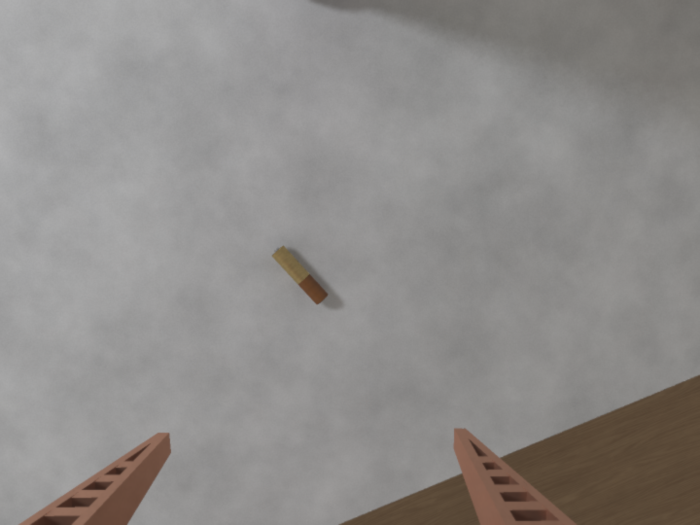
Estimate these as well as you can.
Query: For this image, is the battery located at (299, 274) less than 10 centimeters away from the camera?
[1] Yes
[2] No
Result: 2
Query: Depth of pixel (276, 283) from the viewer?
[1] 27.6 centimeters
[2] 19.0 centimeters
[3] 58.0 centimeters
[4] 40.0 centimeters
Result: 1
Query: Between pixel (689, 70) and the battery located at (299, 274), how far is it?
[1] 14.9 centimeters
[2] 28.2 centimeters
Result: 2
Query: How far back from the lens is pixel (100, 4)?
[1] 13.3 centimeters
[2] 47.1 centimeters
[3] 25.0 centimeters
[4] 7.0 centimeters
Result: 3
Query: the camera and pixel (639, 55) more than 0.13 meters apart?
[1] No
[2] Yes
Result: 2
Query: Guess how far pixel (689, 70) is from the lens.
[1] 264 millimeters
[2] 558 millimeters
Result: 1
